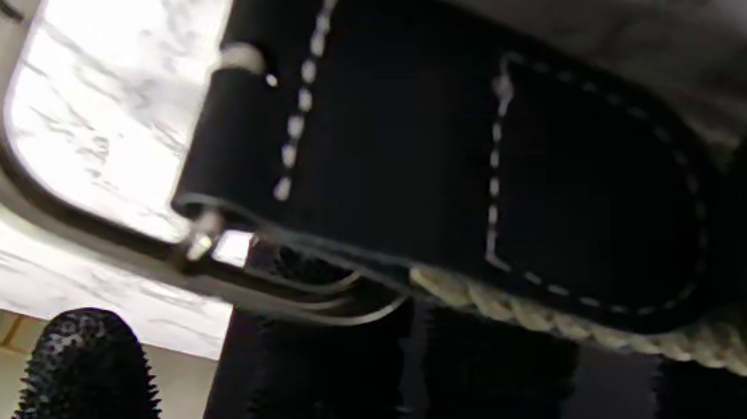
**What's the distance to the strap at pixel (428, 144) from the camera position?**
7.5 cm.

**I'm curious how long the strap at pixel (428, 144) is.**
5.8 cm.

